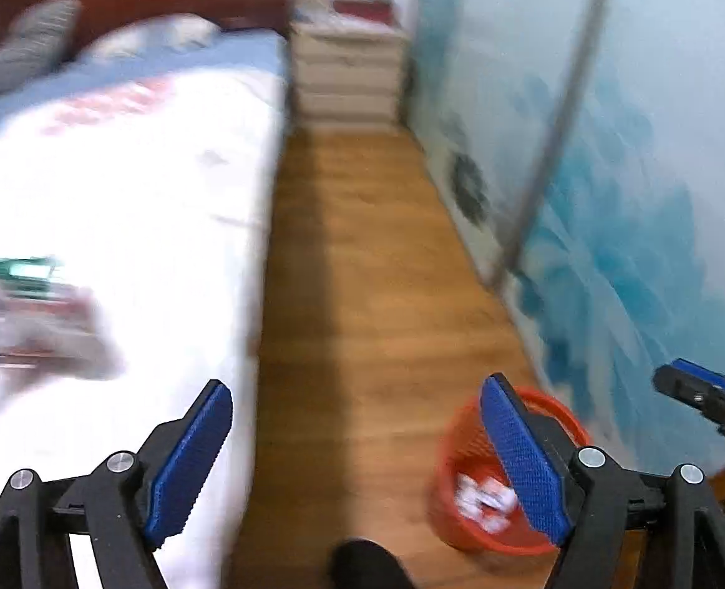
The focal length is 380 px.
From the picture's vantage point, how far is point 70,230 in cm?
34.9

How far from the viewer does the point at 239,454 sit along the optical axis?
0.846ft

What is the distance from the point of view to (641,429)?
51.7 cm

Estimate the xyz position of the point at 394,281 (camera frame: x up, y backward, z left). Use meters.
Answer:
(0.037, -1.043, -0.088)

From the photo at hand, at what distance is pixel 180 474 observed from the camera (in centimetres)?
7.3

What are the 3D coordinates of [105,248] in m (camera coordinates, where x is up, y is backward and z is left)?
(0.046, -0.324, 0.260)

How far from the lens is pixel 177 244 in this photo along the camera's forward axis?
1.110ft

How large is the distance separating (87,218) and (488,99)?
3.379ft

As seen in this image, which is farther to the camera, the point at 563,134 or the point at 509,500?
the point at 563,134

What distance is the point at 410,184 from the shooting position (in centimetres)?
140.4

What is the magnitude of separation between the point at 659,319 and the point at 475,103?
85.4 centimetres

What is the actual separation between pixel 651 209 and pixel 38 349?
0.793 m

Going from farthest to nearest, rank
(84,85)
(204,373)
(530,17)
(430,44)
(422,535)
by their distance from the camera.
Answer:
(430,44) → (84,85) → (530,17) → (422,535) → (204,373)

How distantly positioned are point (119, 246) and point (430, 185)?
4.133 feet

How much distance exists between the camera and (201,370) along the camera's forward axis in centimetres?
26.8

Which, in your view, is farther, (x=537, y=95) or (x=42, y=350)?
(x=537, y=95)

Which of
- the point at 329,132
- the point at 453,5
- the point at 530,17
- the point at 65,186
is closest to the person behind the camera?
the point at 65,186

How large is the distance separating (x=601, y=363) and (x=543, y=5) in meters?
0.809

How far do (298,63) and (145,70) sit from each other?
2.278ft

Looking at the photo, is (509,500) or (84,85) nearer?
(509,500)

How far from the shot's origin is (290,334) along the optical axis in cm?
88.5

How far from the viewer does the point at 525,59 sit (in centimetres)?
75.8

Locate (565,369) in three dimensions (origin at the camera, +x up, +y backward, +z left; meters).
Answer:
(-0.168, -0.756, -0.451)
